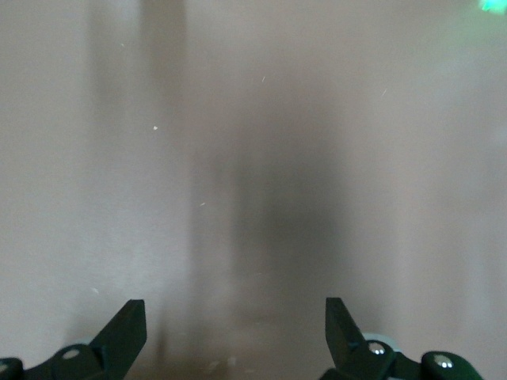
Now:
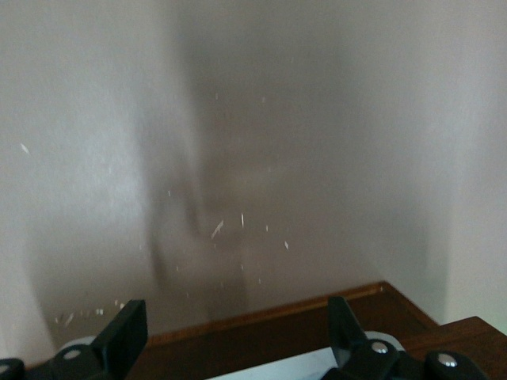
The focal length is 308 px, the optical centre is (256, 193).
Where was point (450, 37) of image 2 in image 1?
[388, 245]
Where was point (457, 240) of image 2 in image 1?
out of view
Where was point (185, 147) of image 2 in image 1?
[201, 303]
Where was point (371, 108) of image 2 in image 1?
[334, 287]
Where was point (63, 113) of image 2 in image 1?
[128, 272]
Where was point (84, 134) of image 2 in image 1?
[136, 286]
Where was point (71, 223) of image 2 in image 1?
hidden
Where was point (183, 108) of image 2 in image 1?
[204, 276]
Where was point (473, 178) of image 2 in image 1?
[416, 349]
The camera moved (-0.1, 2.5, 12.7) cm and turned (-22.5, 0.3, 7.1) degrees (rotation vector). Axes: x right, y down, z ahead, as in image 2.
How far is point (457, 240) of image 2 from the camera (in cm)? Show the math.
Match in image 1: out of view, so can't triangulate
Depth by eye ~ 32.1 cm
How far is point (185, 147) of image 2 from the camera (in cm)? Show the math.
Match in image 1: (201, 303)
Lens distortion: small
Corrected for the turn = (201, 303) rotated by (22.5, -0.3, -7.1) degrees = (209, 184)
Shift in y = 184 - 147 = 37 px
Pixels from centre = 184 - 193 = -9 px
Depth = (focal length * move down - pixels from centre * move ahead) / shift = (308 * 2.5 - (-9) * 12.7) / 37 = (770 - (-114.3)) / 37 = 884.3 / 37 = 23.9 cm
